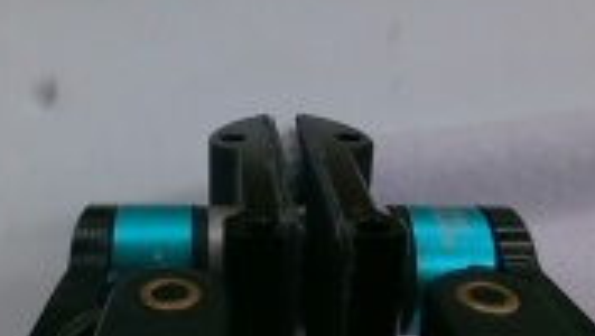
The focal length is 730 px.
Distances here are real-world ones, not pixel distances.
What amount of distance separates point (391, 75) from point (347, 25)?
0.68 inches

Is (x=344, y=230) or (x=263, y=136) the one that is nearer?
(x=344, y=230)

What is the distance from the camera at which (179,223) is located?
84 millimetres

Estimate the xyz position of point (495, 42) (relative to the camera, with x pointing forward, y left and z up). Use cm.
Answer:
(18.8, -4.9, 3.2)

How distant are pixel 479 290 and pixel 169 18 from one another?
110mm

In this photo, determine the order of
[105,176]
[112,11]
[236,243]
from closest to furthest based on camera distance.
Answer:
[236,243]
[105,176]
[112,11]

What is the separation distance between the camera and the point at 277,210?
0.085 metres

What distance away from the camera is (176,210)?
86 mm

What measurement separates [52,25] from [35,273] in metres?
0.060

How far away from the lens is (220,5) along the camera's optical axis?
17.1cm

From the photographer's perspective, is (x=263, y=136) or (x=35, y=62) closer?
(x=263, y=136)

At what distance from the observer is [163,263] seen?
8.2cm

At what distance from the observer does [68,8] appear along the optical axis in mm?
159

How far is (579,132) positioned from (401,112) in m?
0.044

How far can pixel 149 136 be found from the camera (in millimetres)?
145

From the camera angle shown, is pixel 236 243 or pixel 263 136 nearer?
pixel 236 243

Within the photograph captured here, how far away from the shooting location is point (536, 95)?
180 millimetres

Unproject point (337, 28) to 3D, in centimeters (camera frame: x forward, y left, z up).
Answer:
(17.6, -0.9, 3.3)

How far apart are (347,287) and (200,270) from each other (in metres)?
0.016

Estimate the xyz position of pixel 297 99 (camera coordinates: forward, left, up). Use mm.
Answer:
(161, 0, 15)

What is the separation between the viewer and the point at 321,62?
0.553 feet

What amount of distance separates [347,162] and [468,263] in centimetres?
2.1

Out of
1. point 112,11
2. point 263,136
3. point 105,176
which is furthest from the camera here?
point 112,11
